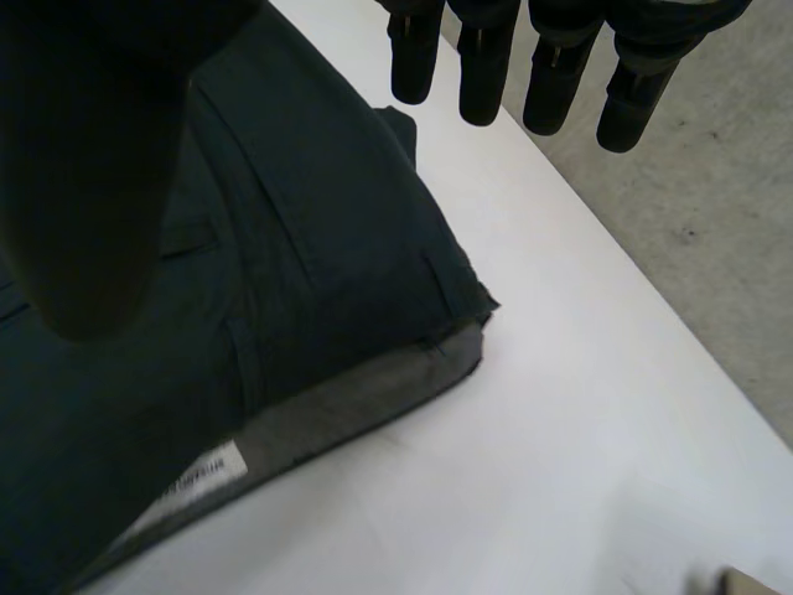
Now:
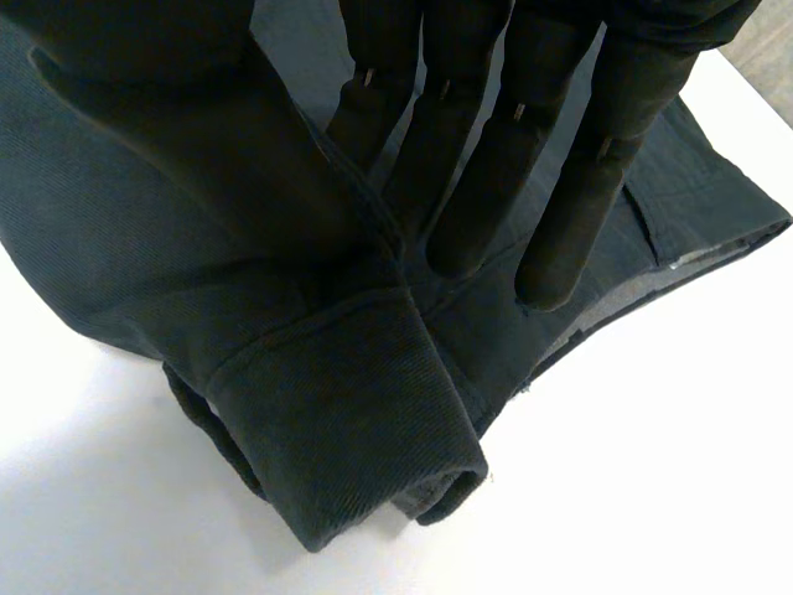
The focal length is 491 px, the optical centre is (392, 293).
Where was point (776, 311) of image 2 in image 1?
[495, 394]
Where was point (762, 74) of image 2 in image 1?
[566, 164]
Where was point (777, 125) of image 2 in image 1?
[576, 208]
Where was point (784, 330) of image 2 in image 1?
[499, 409]
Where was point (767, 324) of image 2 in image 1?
[483, 406]
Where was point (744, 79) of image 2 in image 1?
[554, 167]
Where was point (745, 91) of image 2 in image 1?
[551, 178]
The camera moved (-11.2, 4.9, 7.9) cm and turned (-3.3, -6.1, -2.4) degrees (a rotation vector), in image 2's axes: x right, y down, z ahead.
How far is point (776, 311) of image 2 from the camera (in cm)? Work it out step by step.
In image 1: (495, 394)
Lens distortion: small
Corrected for the turn = (495, 394) rotated by (3.3, 6.1, 2.4) degrees = (546, 373)
Shift in x = 546 - 776 = -230 px
Pixels from centre = 546 - 392 = 154 px
Depth = (focal length · move right - pixels from centre · move ahead) / shift = (491 · (-11.2) - 154 · 7.9) / (-230) = (-5499.2 - 1216.6) / (-230) = -6715.8 / (-230) = 29.2 cm
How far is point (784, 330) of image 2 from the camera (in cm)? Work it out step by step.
In image 1: (499, 409)
Lens distortion: small
Corrected for the turn = (499, 409) rotated by (3.3, 6.1, 2.4) degrees = (549, 388)
Shift in x = 549 - 784 = -235 px
Pixels from centre = 549 - 392 = 157 px
Depth = (focal length · move right - pixels from centre · move ahead) / shift = (491 · (-11.2) - 157 · 7.9) / (-235) = (-5499.2 - 1240.3) / (-235) = -6739.5 / (-235) = 28.7 cm
